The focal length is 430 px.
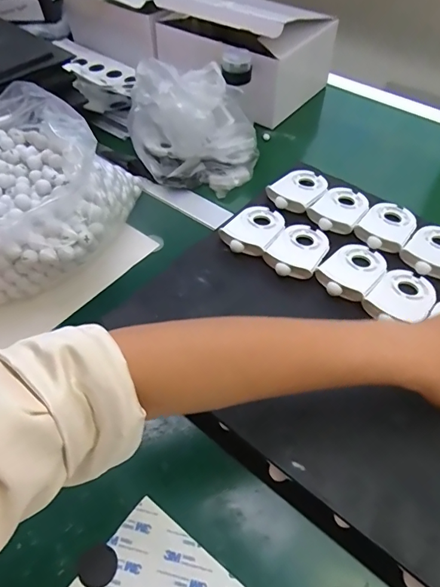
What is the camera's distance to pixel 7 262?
16.56 inches

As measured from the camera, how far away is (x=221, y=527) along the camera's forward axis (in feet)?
1.14

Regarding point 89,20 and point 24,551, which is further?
point 89,20

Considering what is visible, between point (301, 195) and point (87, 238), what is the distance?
0.27 meters

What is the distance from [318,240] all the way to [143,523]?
0.34 metres

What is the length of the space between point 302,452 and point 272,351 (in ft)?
0.39

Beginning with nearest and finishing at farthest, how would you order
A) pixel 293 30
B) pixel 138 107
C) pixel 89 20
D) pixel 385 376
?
pixel 385 376 < pixel 138 107 < pixel 293 30 < pixel 89 20

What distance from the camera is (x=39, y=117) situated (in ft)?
1.62

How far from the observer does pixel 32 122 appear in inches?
19.86

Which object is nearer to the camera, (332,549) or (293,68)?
(332,549)

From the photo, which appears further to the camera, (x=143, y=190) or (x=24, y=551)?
(x=143, y=190)

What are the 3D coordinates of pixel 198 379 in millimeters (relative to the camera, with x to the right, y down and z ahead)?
(-14, 56, 282)

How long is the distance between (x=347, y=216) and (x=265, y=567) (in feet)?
1.26

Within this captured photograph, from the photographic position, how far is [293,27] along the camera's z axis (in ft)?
2.15

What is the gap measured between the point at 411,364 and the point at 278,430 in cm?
12.6

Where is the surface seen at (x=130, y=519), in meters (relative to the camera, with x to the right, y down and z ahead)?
(-0.072, 0.182, 0.347)

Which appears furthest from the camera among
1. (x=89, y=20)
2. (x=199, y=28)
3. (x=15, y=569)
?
(x=89, y=20)

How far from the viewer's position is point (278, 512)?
1.170 ft

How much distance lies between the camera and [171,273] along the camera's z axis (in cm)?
47.1

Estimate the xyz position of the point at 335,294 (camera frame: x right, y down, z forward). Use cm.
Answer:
(12.0, 0.1, 44.9)

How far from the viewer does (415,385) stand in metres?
0.30

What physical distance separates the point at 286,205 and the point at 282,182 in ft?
0.16

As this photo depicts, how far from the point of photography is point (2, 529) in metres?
0.21
